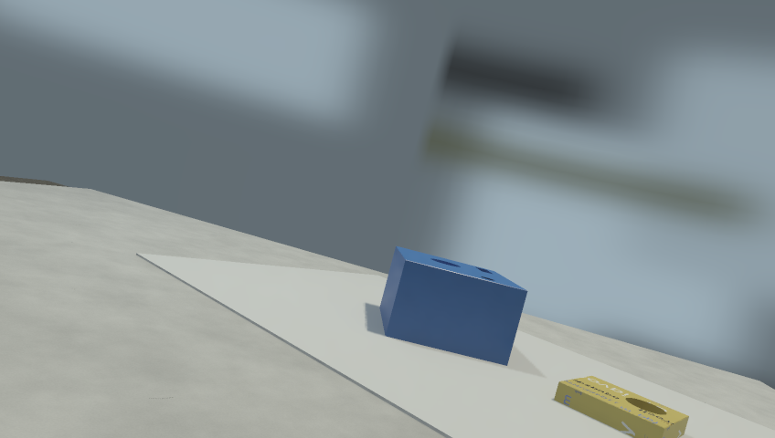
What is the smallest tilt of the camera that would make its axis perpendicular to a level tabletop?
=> Approx. 88 degrees.
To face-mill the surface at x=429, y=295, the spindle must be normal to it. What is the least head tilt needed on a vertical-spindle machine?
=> Approx. 90 degrees.
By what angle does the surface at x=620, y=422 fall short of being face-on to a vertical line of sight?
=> Approx. 90 degrees.
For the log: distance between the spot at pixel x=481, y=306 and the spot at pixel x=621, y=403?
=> Approx. 0.149 m.
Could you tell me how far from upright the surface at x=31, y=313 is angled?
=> Approx. 90 degrees.
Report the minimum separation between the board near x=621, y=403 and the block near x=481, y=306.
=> Approx. 0.069 m.
